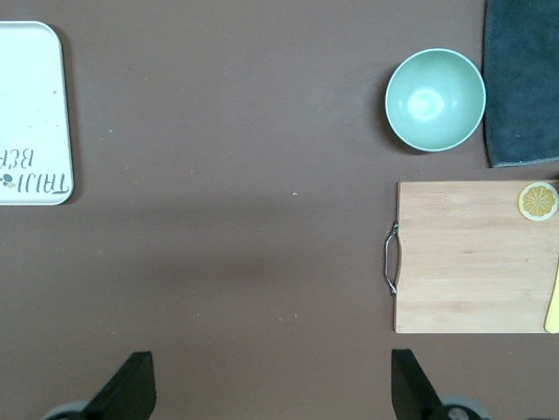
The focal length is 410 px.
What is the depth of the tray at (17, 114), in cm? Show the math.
Actual size ≈ 26.9 cm
Edge pixels: (19, 21), (19, 205)
Size in pixels = 205 - 21 = 184 px
Depth = focal length × actual size / size in pixels = 410 × 26.9 / 184 = 59.9 cm
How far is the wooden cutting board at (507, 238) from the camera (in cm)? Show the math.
Actual size ≈ 23.6 cm
Edge pixels: (507, 181), (507, 332)
Size in pixels = 332 - 181 = 151 px
Depth = focal length × actual size / size in pixels = 410 × 23.6 / 151 = 64.1 cm
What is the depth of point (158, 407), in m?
0.673
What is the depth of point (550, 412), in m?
0.651
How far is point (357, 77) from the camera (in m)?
0.582
